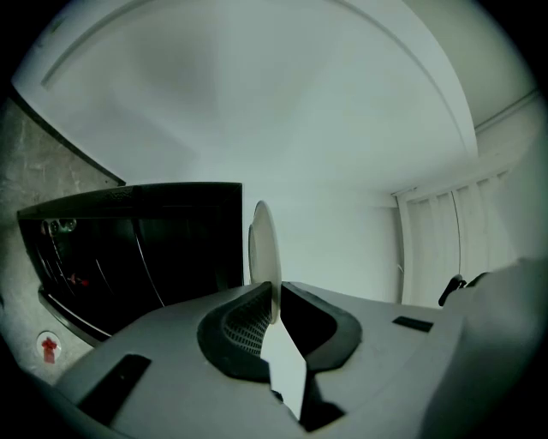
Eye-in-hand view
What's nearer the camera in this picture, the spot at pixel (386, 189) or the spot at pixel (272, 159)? spot at pixel (272, 159)
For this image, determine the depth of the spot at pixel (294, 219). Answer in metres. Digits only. 0.917
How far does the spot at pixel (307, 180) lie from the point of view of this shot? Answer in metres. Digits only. 0.945
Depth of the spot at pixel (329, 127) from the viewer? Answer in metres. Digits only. 0.473
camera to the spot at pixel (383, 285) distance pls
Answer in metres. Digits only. 1.020
